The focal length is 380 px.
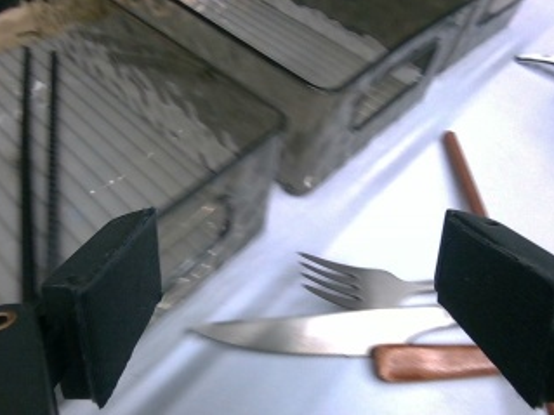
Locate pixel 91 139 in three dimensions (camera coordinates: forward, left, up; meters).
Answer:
(0.229, 0.115, 0.042)

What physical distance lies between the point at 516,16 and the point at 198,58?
0.37m

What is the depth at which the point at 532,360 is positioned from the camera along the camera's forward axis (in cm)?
7.0

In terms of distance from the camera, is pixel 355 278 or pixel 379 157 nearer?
pixel 355 278

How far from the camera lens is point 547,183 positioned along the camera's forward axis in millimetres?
254

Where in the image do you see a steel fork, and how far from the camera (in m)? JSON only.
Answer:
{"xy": [349, 282], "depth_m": 0.190}

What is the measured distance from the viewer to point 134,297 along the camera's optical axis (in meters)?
0.08

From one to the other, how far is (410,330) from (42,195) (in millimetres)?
204

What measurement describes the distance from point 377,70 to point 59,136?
7.45 inches

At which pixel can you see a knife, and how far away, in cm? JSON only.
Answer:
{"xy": [315, 334], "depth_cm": 17.5}

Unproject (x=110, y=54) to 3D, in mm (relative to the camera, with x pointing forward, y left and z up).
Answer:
(226, 102, 93)

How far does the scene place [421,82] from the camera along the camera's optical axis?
0.833 ft

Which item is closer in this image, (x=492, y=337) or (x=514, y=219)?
(x=492, y=337)

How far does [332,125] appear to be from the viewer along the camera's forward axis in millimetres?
184

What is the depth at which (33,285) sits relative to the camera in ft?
0.56

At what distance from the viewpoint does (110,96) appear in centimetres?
25.3

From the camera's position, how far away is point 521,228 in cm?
23.0

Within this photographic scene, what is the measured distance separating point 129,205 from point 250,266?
0.08 m

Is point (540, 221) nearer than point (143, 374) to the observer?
No
